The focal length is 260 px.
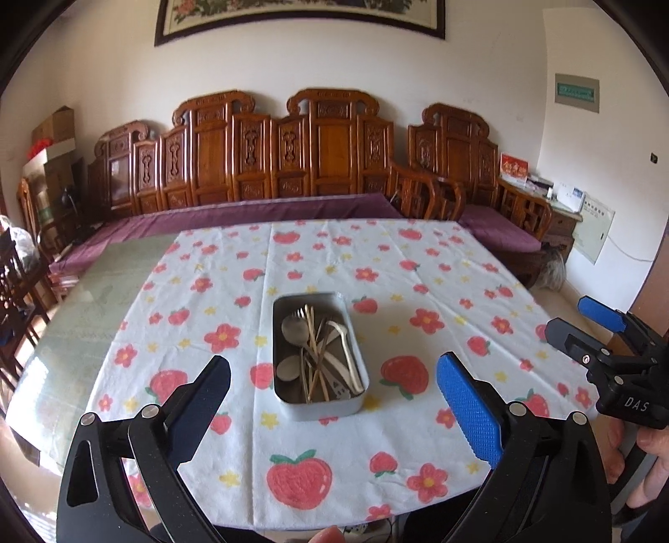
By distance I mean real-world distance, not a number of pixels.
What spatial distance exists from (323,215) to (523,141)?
67.80 inches

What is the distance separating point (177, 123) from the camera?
1.085 meters

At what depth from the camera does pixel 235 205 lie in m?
1.273

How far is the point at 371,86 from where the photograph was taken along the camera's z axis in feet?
3.813

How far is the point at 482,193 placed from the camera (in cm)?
146.3

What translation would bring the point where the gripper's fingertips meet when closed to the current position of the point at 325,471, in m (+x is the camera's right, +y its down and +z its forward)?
(-0.010, 0.196, 0.126)

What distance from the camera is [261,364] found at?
385 millimetres

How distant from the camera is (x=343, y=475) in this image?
252mm

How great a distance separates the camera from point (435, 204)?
36.50 inches

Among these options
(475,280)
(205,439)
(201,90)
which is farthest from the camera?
(201,90)

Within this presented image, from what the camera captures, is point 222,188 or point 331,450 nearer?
point 331,450

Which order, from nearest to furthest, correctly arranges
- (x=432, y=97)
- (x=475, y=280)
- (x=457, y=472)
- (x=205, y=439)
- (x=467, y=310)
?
(x=457, y=472)
(x=205, y=439)
(x=467, y=310)
(x=475, y=280)
(x=432, y=97)

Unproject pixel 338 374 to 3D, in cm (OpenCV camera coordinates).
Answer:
(0.6, 13.2, 35.9)

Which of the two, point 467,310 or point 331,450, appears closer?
point 331,450

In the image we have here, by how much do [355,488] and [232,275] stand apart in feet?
1.664

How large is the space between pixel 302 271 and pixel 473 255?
0.510 m

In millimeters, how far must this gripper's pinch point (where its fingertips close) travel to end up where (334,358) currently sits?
254

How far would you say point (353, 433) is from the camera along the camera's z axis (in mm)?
301

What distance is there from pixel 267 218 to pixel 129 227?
88.3 cm

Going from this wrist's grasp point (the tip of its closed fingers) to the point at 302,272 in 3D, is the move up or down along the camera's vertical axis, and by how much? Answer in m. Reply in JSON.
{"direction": "up", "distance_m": 0.063}

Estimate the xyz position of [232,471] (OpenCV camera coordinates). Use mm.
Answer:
(-128, 236, 242)

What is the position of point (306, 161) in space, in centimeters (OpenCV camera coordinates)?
(-15.2, -68.1, 130.6)

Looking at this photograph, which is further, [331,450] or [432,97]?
[432,97]

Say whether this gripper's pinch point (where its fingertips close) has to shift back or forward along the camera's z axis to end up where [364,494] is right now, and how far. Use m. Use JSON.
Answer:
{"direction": "forward", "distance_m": 0.100}

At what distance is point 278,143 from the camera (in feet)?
4.102

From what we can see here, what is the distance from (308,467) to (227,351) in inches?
9.20

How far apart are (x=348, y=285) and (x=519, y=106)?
79.45 inches
